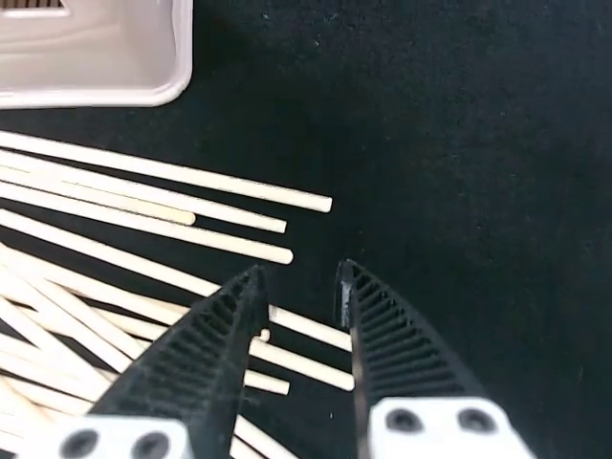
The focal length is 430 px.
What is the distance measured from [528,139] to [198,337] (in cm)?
16.4

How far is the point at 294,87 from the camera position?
0.19 m

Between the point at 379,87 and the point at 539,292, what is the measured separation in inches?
4.33

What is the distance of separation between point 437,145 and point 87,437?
0.17 metres

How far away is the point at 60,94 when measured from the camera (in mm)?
185

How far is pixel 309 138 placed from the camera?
0.19 metres

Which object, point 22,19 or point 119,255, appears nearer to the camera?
point 22,19

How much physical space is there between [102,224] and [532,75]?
199 mm

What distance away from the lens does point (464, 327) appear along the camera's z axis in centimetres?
17.5

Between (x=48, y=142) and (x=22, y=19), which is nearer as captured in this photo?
(x=22, y=19)

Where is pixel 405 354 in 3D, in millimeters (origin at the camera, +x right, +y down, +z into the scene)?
(24, 30, 100)

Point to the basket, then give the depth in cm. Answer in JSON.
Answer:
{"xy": [96, 58], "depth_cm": 16.2}

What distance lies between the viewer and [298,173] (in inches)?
7.34

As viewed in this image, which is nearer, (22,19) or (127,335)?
(22,19)

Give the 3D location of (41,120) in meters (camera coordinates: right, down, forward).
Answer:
(-0.112, -0.045, 0.189)

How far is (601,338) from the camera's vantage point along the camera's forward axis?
0.573 feet

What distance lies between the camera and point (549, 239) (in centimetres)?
18.2

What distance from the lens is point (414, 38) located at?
20.0cm
